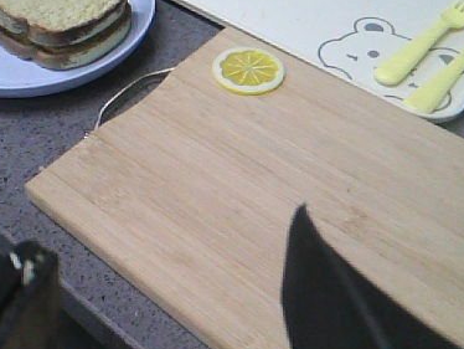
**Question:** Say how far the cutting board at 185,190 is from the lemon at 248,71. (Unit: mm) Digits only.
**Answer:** 130

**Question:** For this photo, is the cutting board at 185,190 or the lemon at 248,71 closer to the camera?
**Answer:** cutting board

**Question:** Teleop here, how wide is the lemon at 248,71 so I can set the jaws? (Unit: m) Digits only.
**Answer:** 0.058

